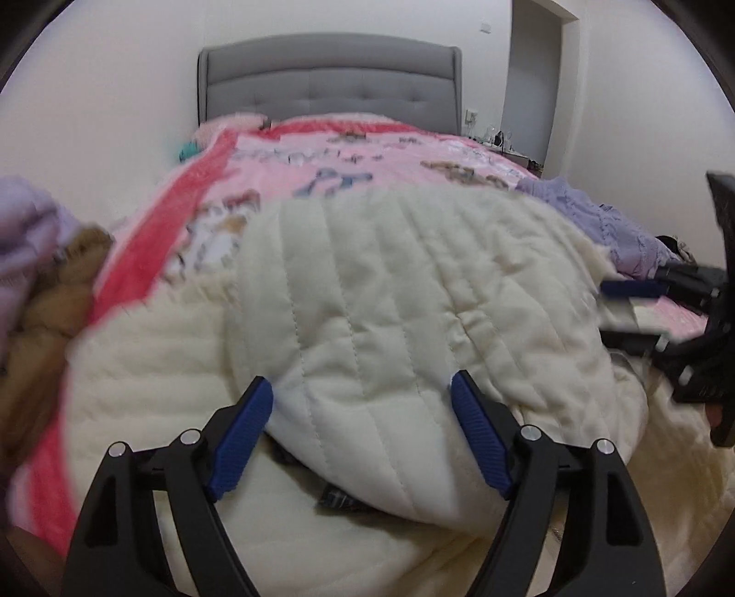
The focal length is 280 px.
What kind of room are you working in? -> A bedroom
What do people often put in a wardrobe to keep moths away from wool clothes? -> Mothballs or cedar
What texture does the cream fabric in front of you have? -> It is puffy and quilted, with lines of stitching running across it.
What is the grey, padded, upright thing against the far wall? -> A headboard
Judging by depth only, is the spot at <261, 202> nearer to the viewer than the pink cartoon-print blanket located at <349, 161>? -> yes
